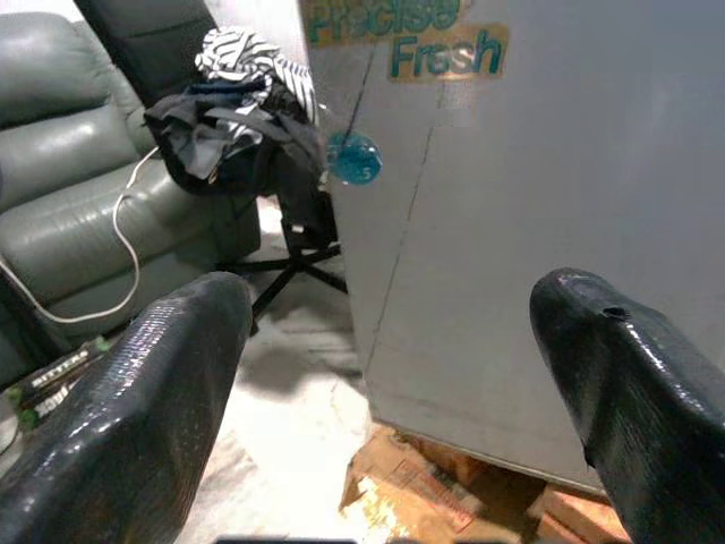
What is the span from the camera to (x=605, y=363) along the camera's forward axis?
73 millimetres

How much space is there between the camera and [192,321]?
7.4 centimetres

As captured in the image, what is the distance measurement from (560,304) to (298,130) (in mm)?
1111

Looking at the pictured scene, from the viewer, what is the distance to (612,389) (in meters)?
0.072

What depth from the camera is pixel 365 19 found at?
375 millimetres

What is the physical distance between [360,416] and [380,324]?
572mm

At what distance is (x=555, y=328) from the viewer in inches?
3.58

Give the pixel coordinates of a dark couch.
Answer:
(68, 193)

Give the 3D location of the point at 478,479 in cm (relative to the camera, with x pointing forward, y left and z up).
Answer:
(91.7, -22.3, -41.2)

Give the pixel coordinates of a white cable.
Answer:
(137, 271)

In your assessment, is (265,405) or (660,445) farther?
(265,405)

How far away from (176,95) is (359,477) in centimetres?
93.6

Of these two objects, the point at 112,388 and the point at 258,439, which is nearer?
the point at 112,388

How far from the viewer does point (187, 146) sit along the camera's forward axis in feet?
3.516

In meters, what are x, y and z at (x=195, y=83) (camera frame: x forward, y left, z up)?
(1.216, 0.455, 0.507)

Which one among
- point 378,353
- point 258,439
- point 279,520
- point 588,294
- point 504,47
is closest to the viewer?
point 588,294

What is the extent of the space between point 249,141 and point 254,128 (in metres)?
0.043

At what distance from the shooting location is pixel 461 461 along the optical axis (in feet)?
2.842

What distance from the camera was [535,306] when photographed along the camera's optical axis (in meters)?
0.098
